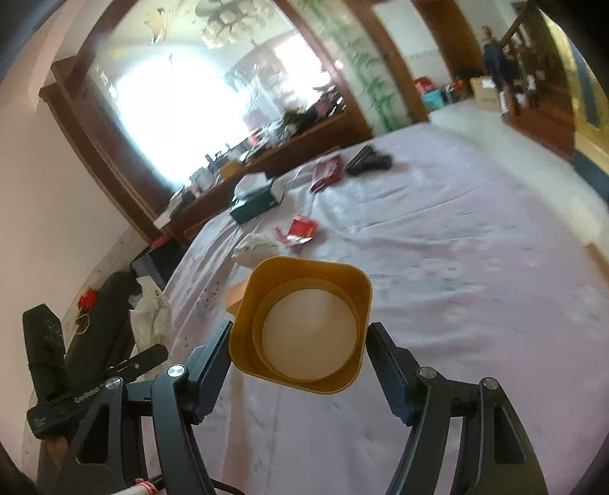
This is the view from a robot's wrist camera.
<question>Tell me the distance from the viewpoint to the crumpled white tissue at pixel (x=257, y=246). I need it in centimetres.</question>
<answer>32.3 centimetres</answer>
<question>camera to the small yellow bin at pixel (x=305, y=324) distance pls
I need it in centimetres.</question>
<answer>11.6 centimetres</answer>
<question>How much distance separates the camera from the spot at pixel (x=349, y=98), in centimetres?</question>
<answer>69.7 centimetres</answer>
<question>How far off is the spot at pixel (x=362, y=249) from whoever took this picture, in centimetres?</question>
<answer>31.2 centimetres</answer>
